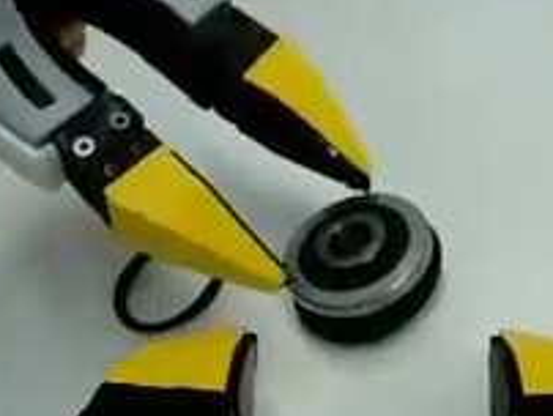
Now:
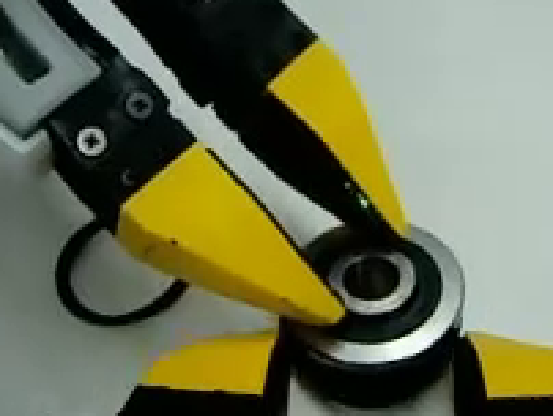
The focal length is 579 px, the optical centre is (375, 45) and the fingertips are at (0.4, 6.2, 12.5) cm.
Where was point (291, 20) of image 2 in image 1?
[256, 27]
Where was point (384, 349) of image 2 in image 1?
[361, 293]
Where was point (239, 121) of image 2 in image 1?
[234, 114]
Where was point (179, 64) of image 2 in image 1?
[182, 80]
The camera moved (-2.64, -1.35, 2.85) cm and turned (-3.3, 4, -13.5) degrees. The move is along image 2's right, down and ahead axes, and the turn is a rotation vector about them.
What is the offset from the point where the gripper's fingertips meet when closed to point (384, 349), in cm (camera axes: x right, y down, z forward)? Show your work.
Match in image 1: (361, 293)
Lens distortion: too large to triangulate
Estimated depth ≈ 10.6 cm
Right of the camera ≈ 0.2 cm
Down from the camera ≈ 6.2 cm
Offset = (right, down, depth) − fingertips = (0.2, 6.2, 10.6) − (0.4, 6.2, 12.5) = (-0.2, 0.0, -1.9) cm
Between the fingers? yes
